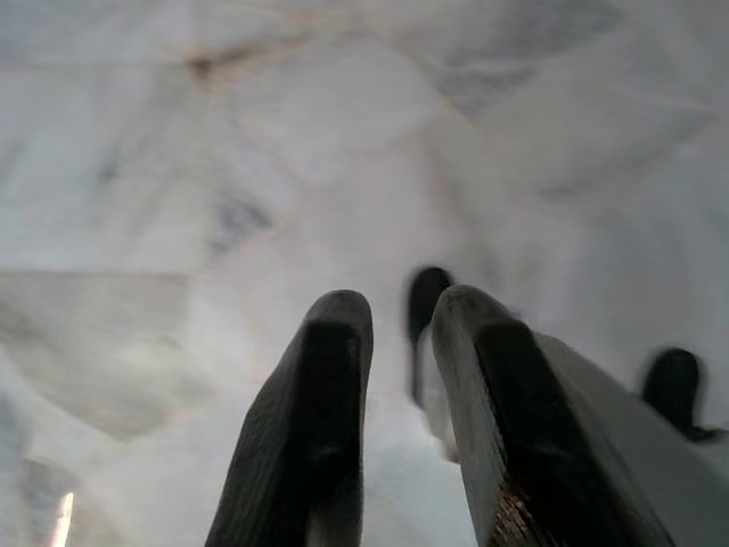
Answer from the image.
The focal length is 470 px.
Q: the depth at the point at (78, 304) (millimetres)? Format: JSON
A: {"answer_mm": 752}
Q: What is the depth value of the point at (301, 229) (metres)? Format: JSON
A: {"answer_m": 0.680}
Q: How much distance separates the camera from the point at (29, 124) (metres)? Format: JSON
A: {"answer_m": 0.788}
